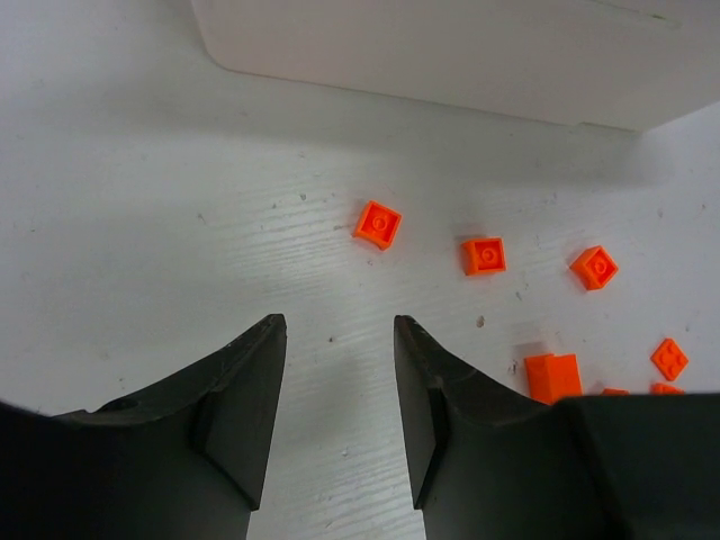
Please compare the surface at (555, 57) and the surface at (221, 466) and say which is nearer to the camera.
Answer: the surface at (221, 466)
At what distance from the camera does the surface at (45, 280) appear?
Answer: 0.162 m
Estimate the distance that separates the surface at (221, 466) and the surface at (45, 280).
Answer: 0.127 m
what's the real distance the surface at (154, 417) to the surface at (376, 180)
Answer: 0.157 m
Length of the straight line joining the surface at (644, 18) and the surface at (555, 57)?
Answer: 0.031 m
